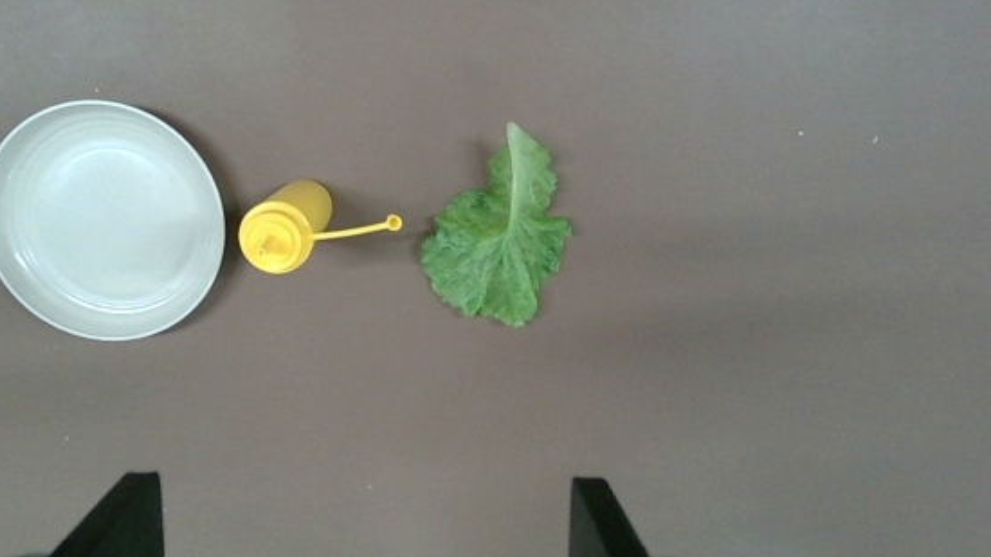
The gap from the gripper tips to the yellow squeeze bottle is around 289 mm.
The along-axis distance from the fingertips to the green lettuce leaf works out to 416 mm.
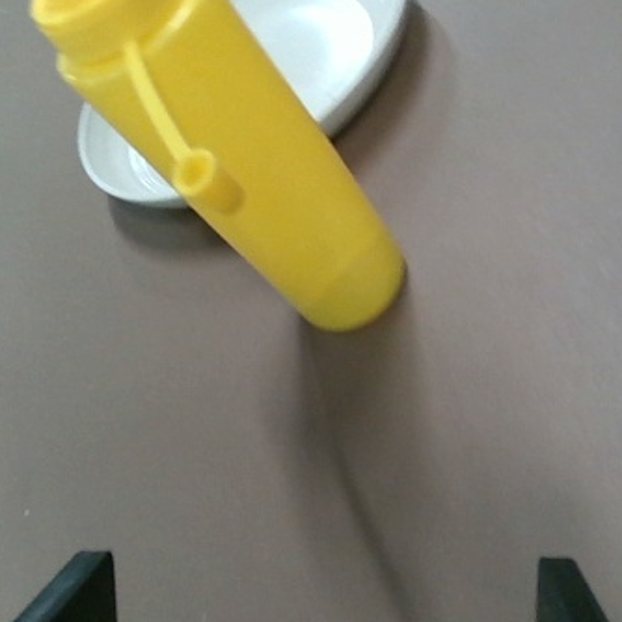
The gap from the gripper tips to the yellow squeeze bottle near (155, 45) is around 133 mm.
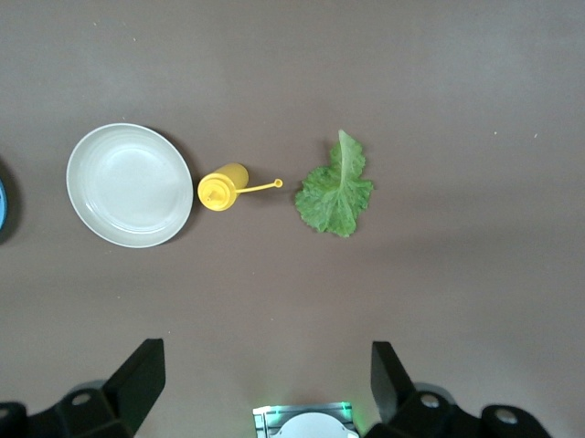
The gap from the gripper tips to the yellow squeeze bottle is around 289 mm.
